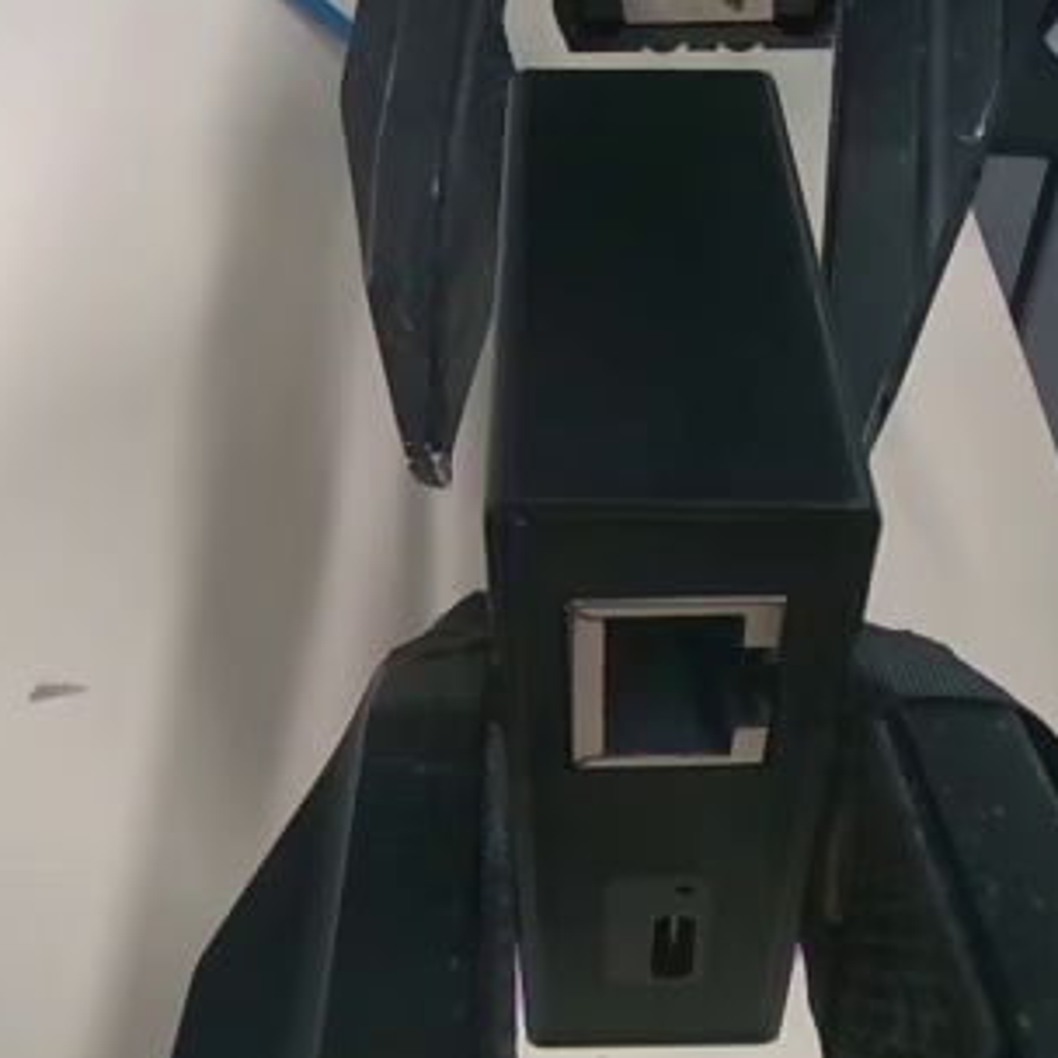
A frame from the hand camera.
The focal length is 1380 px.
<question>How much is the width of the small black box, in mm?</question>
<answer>20 millimeters.</answer>
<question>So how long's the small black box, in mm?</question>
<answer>72 millimeters.</answer>
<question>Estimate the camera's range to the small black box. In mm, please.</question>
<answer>74 millimeters.</answer>
